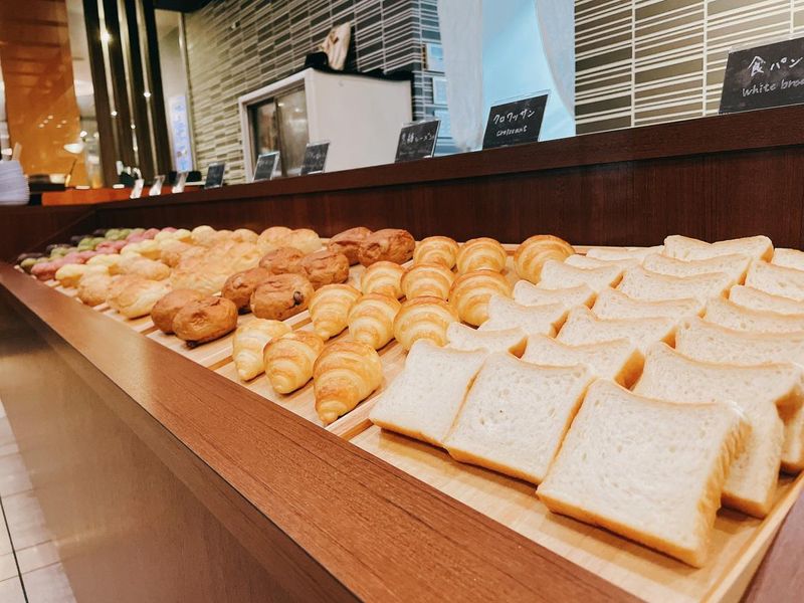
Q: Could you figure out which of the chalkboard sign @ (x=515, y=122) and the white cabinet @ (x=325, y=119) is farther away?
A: The white cabinet.
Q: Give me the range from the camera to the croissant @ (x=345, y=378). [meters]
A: About 0.731 meters.
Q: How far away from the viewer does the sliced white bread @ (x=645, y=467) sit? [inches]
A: About 21.9 inches.
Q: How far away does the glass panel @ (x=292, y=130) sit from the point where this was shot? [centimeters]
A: About 276.1 centimeters.
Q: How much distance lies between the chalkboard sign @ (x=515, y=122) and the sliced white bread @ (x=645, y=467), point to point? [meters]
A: About 0.606 meters.
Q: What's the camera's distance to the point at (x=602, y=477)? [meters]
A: About 0.564 meters.
